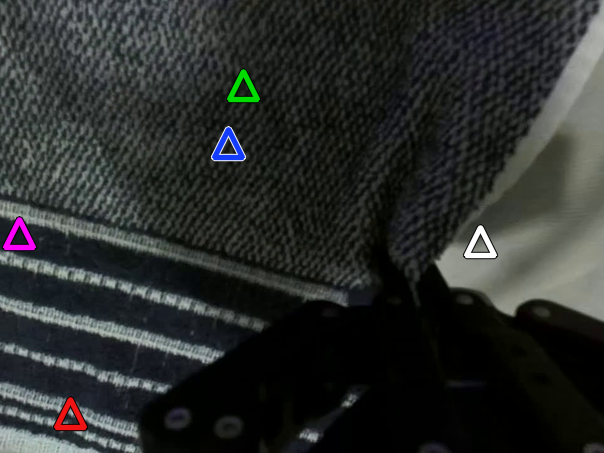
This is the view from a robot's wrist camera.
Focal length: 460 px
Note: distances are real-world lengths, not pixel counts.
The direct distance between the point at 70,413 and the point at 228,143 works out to 13.7 centimetres.
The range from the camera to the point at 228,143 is 15.7 centimetres.
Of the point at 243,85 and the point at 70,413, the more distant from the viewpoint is the point at 70,413.
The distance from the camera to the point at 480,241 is 18.8 centimetres.
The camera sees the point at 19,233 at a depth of 17.6 centimetres.
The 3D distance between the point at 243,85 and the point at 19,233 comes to 10.1 centimetres.
